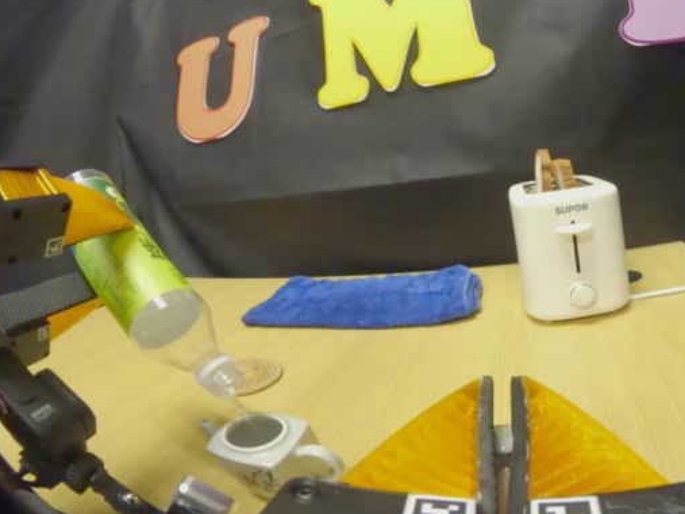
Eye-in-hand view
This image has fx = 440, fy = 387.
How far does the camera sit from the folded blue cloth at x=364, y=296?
0.636m
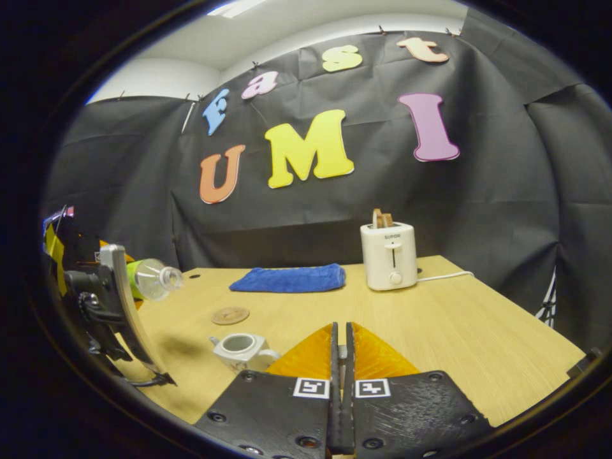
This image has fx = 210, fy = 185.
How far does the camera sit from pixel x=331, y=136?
0.698m
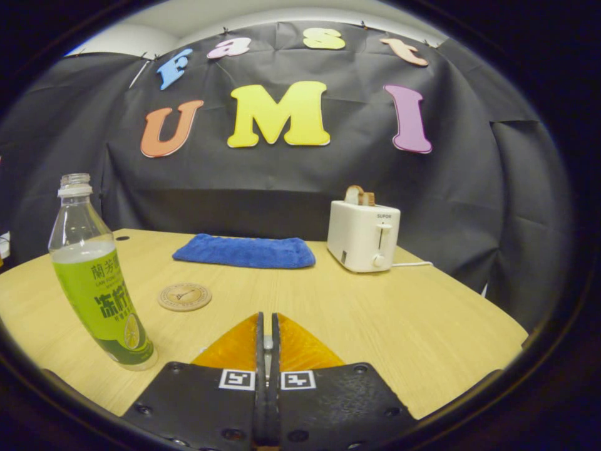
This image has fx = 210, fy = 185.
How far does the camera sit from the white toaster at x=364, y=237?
0.415m
